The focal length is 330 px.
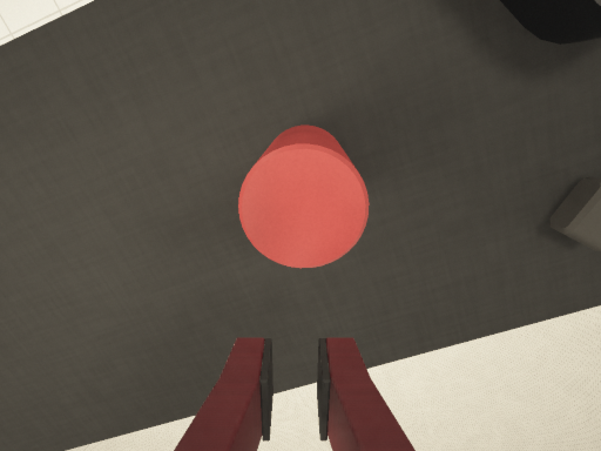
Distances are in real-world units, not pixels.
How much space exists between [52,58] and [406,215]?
201 mm

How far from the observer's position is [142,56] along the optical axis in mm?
165

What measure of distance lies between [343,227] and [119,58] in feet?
0.471

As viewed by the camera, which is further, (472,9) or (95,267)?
(95,267)

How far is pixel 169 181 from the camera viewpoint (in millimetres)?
187

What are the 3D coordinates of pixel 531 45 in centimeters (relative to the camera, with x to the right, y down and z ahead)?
(11.0, -8.6, 15.9)

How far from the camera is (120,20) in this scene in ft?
0.523

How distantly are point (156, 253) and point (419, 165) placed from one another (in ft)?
0.528

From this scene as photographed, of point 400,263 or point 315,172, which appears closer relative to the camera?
point 315,172

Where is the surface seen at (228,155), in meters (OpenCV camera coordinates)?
(-0.039, -0.038, 0.181)

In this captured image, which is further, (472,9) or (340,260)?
(340,260)

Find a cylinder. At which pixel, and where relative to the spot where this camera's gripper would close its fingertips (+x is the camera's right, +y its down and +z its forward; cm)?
[303, 200], offset (0.3, -5.4, 0.0)

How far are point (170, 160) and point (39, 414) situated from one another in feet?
0.755

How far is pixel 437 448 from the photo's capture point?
1590 millimetres

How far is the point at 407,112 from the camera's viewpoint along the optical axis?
0.562ft

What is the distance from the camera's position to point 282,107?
17.2 cm

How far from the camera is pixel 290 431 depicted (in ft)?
5.154

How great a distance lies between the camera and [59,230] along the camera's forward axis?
19.9cm
